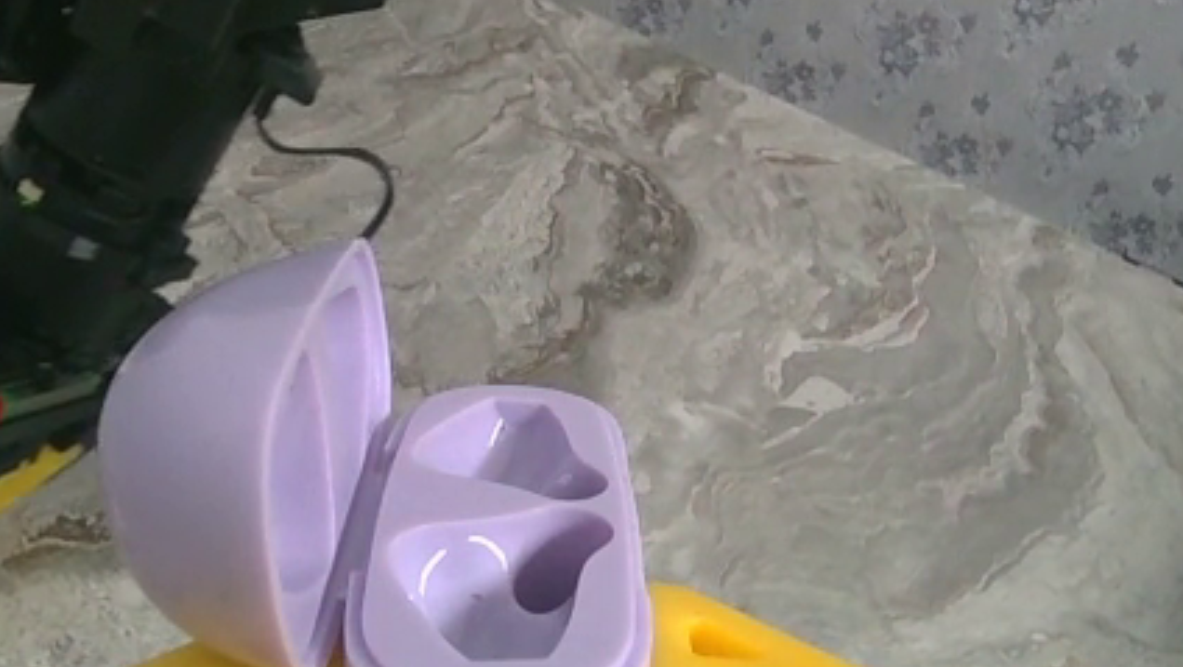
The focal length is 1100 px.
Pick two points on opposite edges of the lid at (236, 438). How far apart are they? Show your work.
Actual span ≈ 1.9 cm
Opposite edges: (103, 408), (362, 468)
Span in pixels = sqrt((362 - 103)^2 + (468 - 408)^2) = 266 px
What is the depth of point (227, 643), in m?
0.071
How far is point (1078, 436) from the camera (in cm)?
50.9
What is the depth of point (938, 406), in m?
0.508
